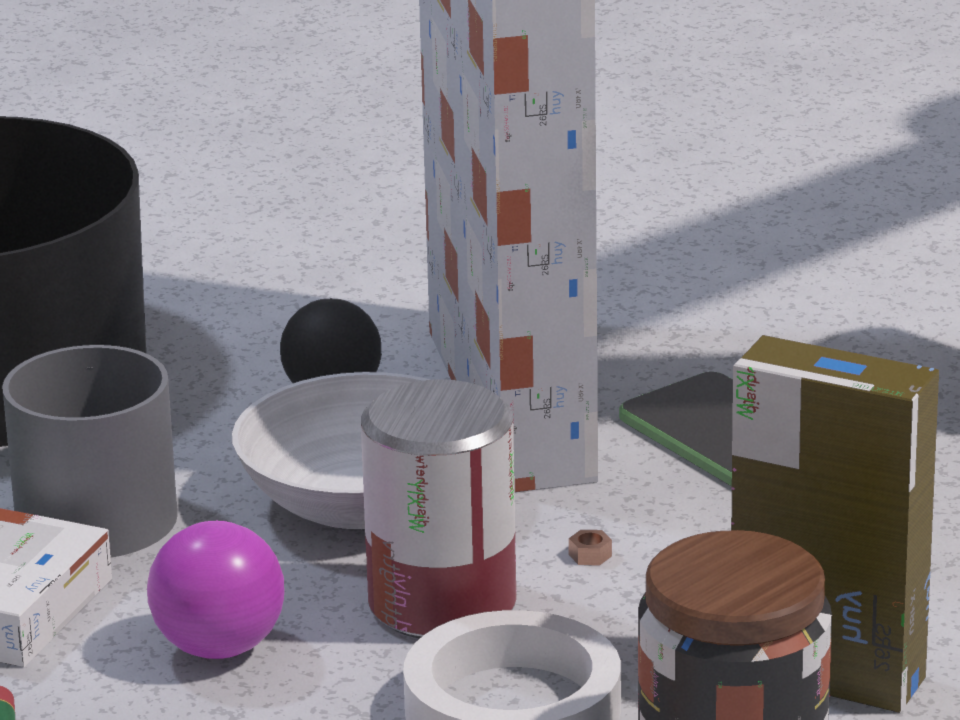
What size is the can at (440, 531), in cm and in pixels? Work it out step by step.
Physical span ≈ 11.9 cm
Opposite edges: (435, 380), (444, 623)
Span in pixels = sqrt((444 - 435)^2 + (623 - 380)^2) = 243 px
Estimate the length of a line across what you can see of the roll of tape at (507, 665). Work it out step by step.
Physical span ≈ 10.2 cm
Opposite edges: (404, 665), (620, 665)
Span in pixels = 620 - 404 = 216 px
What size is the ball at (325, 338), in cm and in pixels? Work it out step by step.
Physical span ≈ 5.5 cm
Opposite edges: (280, 345), (378, 331)
Span in pixels = sqrt((378 - 280)^2 + (345 - 331)^2) = 99 px
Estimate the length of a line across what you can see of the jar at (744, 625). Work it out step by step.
Physical span ≈ 8.5 cm
Opposite edges: (638, 625), (830, 625)
Span in pixels = 830 - 638 = 192 px
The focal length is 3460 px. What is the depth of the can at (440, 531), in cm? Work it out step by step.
Distance = focal length * physical span / span in pixels = 3460 * 11.9 / 243 = 169.4 cm
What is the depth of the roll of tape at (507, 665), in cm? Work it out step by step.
Distance = focal length * physical span / span in pixels = 3460 * 10.2 / 216 = 163.4 cm
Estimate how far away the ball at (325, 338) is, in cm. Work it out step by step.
Distance = focal length * physical span / span in pixels = 3460 * 5.5 / 99 = 192.2 cm
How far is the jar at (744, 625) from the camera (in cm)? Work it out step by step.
Distance = focal length * physical span / span in pixels = 3460 * 8.5 / 192 = 153.2 cm
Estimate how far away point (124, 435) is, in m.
1.75
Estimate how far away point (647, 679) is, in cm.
153.6
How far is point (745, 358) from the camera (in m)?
1.59
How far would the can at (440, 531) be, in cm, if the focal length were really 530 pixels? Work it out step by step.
Distance = focal length * physical span / span in pixels = 530 * 11.9 / 243 = 26.0 cm
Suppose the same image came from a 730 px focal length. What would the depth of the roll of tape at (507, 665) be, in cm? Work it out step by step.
Distance = focal length * physical span / span in pixels = 730 * 10.2 / 216 = 34.5 cm
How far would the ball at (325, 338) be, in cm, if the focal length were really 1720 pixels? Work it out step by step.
Distance = focal length * physical span / span in pixels = 1720 * 5.5 / 99 = 95.6 cm
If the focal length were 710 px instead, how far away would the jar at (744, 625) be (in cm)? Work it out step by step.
Distance = focal length * physical span / span in pixels = 710 * 8.5 / 192 = 31.4 cm
